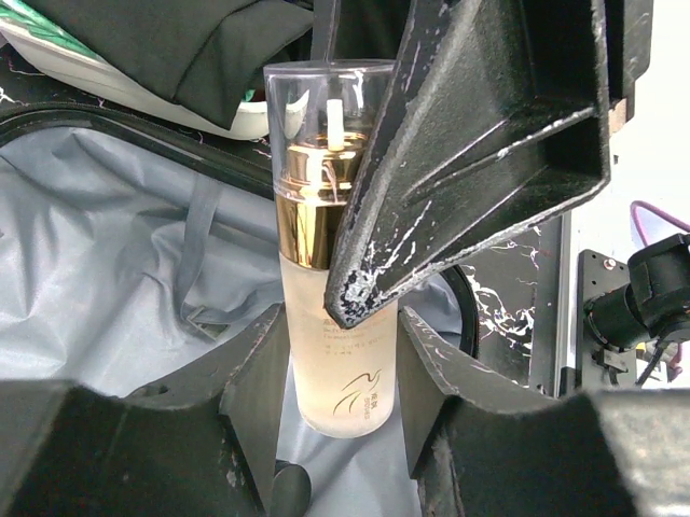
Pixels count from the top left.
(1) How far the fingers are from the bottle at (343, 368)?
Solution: 3.0 centimeters.
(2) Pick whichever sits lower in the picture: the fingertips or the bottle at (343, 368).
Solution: The bottle at (343, 368).
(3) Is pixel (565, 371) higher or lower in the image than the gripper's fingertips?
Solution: Lower.
